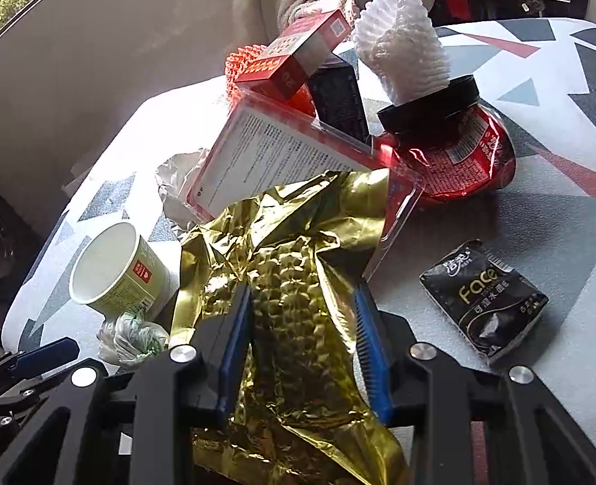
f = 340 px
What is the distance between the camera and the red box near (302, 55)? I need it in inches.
8.2in
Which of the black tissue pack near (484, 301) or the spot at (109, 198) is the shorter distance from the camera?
the black tissue pack near (484, 301)
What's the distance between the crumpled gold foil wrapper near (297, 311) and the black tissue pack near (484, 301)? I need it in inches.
4.2in
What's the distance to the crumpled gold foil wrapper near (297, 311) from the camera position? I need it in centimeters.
10.8cm
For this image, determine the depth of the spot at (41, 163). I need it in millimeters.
1030mm
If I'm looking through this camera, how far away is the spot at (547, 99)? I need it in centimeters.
24.4cm
